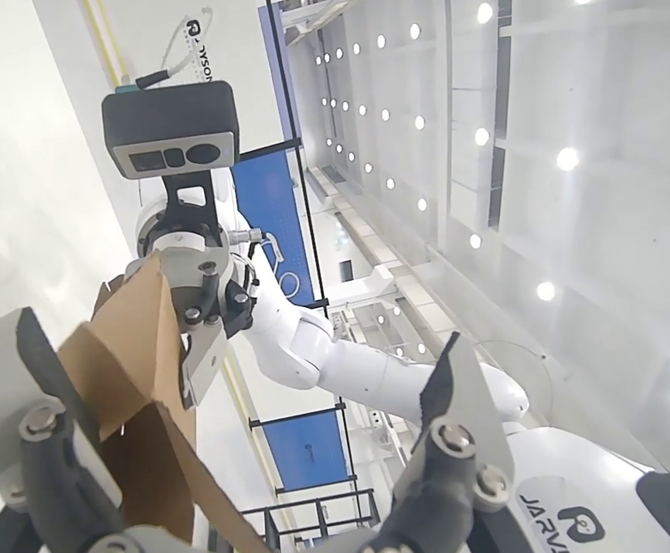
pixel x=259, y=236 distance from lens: 31cm
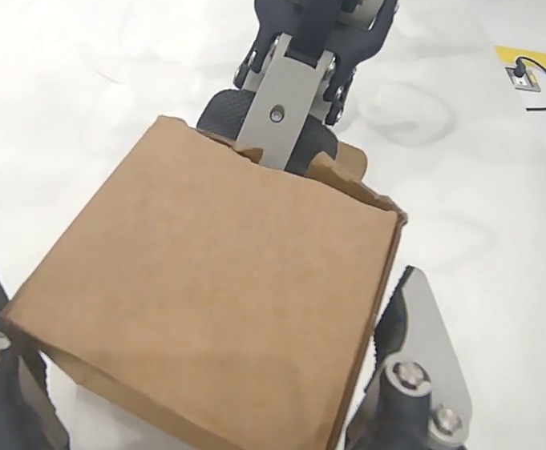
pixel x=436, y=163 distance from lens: 26cm
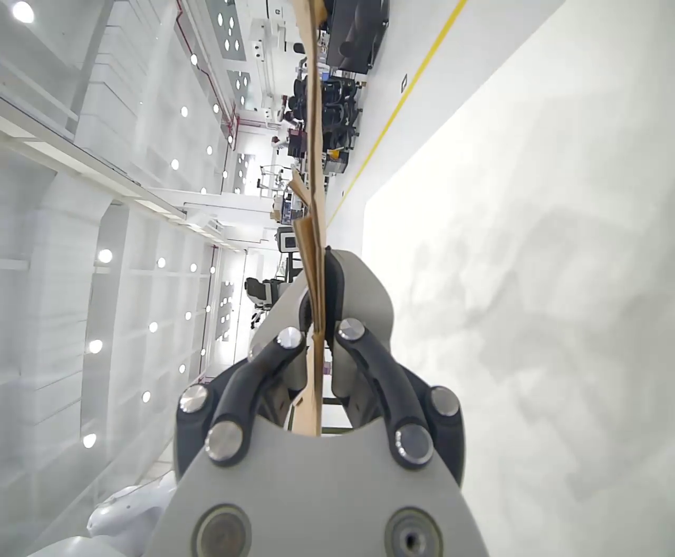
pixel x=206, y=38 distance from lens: 519cm
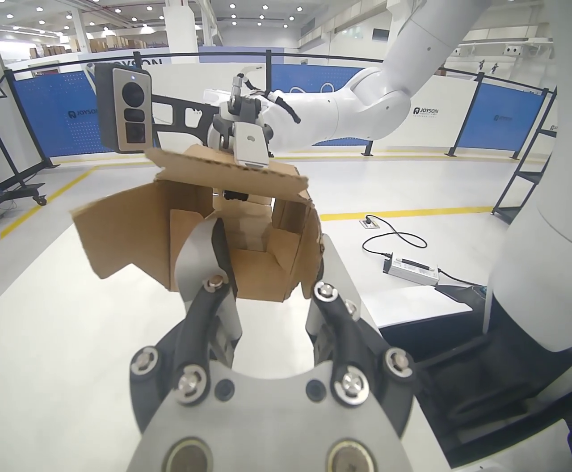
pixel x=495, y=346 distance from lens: 52cm
